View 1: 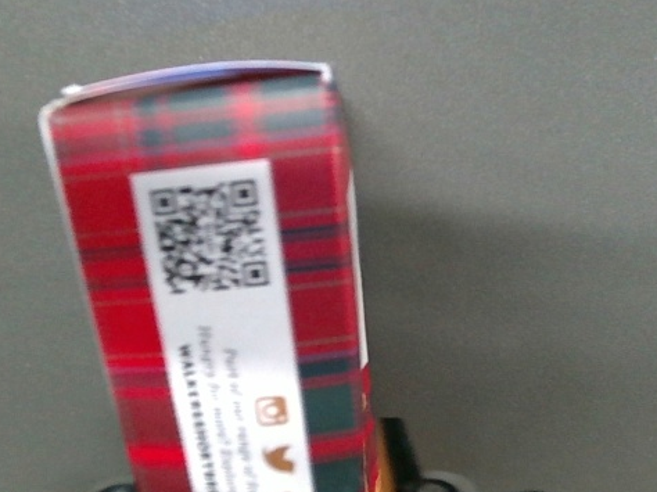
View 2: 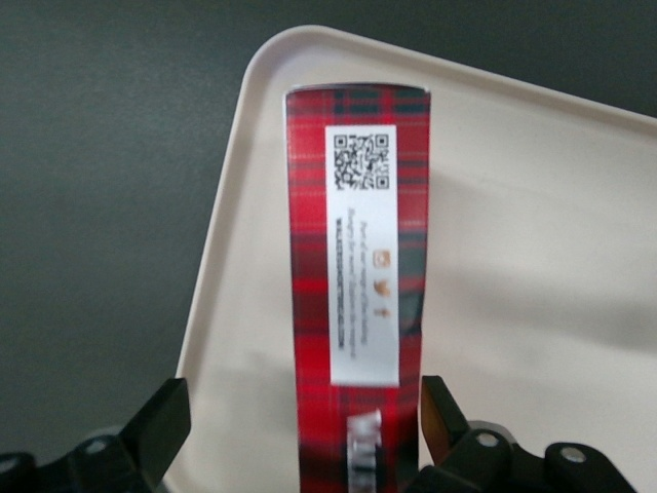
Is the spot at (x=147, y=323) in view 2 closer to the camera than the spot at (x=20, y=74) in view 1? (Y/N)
N
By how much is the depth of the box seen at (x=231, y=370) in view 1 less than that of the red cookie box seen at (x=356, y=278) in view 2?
2.7 cm
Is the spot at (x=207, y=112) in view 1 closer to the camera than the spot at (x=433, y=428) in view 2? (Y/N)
Y
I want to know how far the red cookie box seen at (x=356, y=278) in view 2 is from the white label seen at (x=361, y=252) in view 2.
About 0.8 cm
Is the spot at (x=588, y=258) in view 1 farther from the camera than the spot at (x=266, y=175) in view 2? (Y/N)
N
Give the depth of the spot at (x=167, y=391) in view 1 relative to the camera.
About 8.8 cm
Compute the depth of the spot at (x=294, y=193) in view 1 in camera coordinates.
About 7.9 cm
